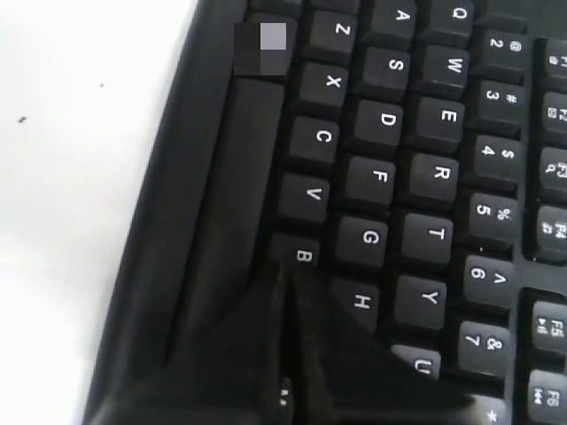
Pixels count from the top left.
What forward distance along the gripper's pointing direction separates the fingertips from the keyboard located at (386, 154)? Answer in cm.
3.0 cm along the approach axis.
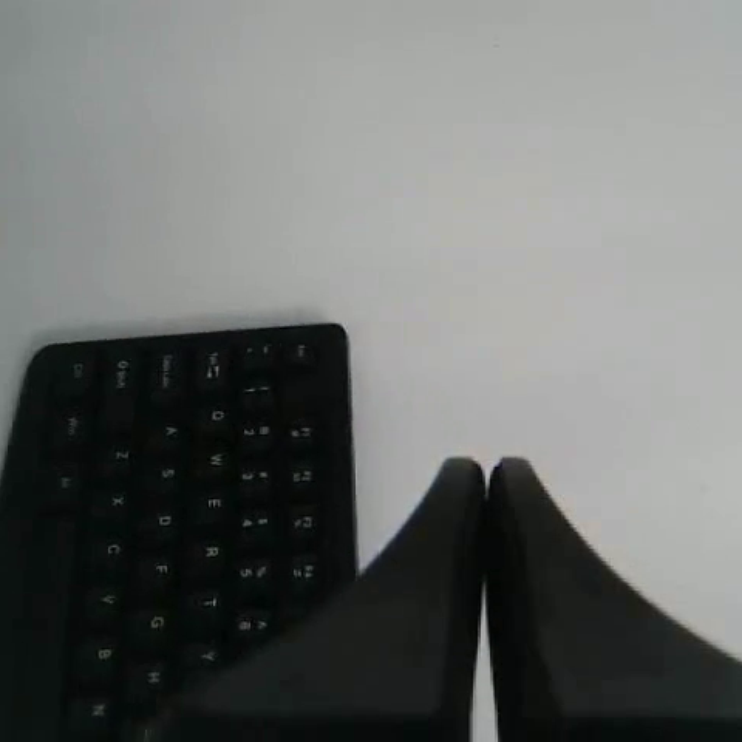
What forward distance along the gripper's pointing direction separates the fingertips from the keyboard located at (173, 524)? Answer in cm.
15.9 cm along the approach axis.
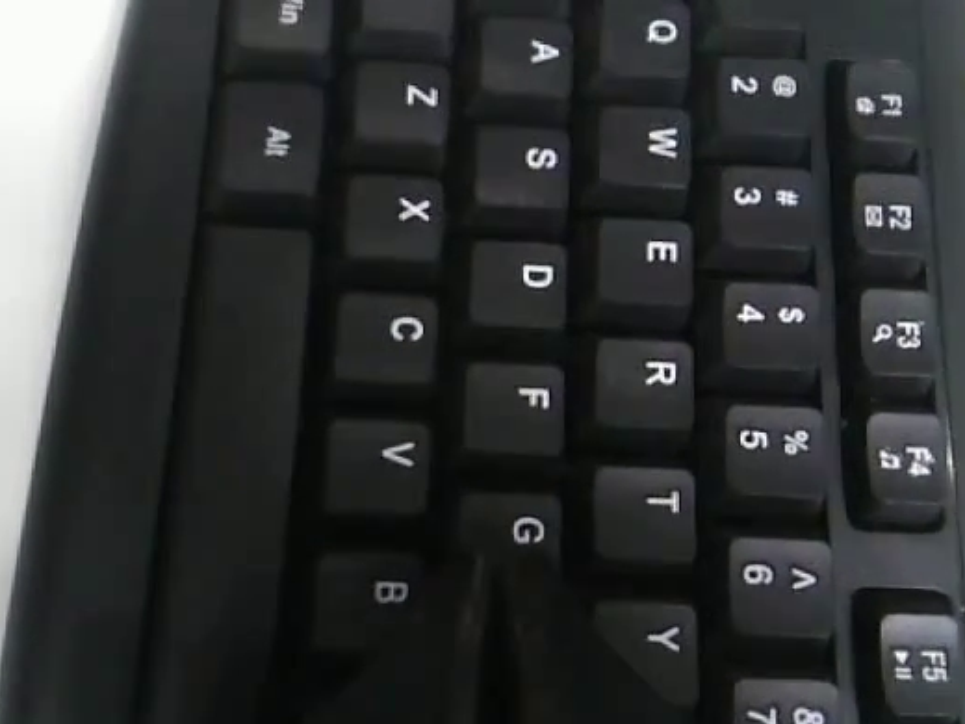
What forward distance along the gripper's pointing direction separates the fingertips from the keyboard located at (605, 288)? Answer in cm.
3.1 cm along the approach axis.
